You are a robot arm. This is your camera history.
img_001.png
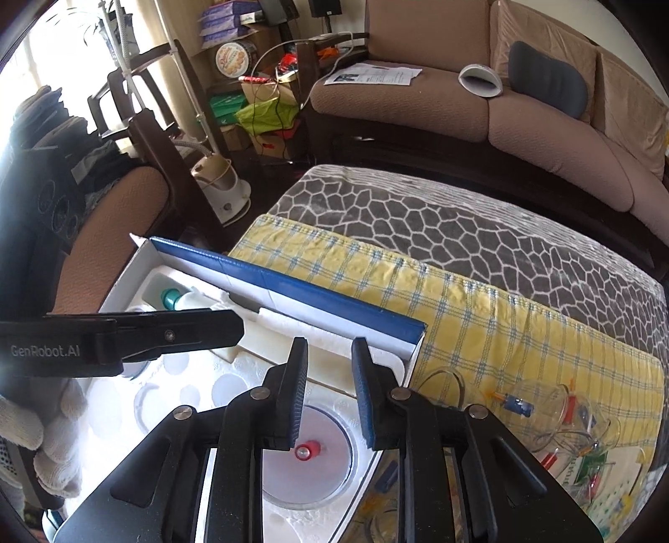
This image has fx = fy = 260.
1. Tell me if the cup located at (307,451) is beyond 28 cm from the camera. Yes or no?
No.
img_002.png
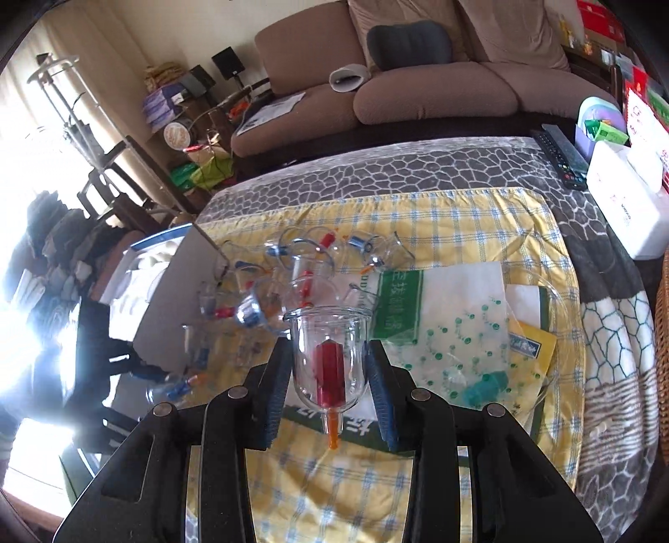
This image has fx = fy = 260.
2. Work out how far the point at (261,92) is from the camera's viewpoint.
About 126 cm.
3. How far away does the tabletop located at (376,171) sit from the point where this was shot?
About 44 cm.
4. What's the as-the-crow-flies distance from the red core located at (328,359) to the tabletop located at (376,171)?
About 41 cm.
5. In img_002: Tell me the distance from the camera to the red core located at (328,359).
About 10 cm.
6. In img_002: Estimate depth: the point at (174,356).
About 29 cm.
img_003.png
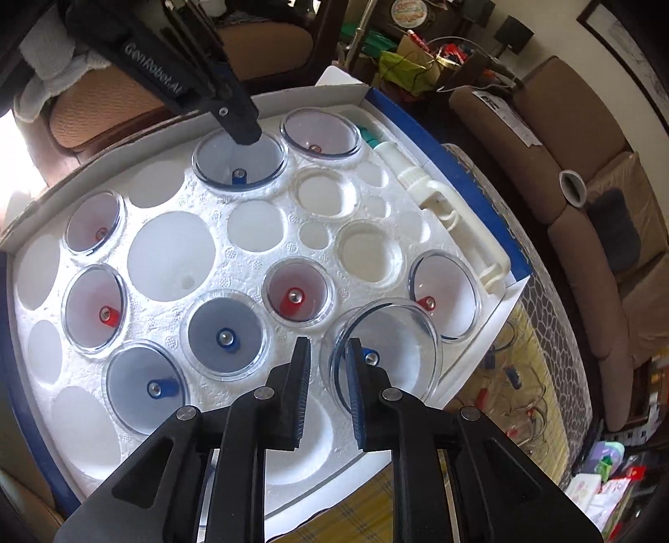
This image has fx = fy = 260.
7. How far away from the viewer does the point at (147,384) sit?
About 11 cm.
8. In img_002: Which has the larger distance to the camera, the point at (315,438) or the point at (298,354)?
The point at (315,438).
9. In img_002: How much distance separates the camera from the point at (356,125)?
About 87 cm.
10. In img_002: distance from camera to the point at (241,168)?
About 115 cm.
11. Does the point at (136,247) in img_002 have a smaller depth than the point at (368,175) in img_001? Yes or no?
No.
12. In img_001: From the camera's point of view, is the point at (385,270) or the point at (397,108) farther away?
The point at (397,108).
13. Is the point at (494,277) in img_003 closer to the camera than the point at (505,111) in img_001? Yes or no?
Yes.
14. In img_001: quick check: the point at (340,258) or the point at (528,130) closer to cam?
The point at (340,258).
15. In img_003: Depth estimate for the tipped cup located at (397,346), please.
About 16 cm.
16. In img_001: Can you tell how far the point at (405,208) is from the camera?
About 32 cm.
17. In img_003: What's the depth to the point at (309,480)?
About 11 cm.
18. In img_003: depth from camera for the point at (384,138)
About 23 cm.
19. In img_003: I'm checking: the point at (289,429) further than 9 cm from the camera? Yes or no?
No.
